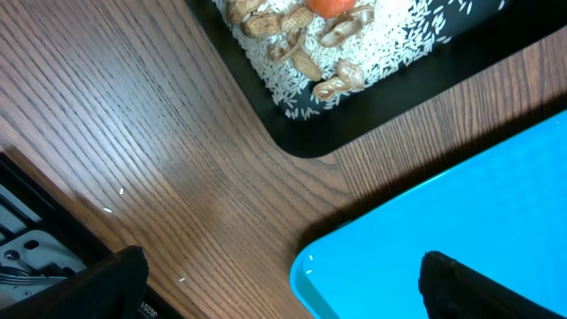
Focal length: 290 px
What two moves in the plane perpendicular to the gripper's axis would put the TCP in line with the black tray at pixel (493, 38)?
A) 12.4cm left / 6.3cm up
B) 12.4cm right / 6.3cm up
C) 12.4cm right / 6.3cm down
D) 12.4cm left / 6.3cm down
B

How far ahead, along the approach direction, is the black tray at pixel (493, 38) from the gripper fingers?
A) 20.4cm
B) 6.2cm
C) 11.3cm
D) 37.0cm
C

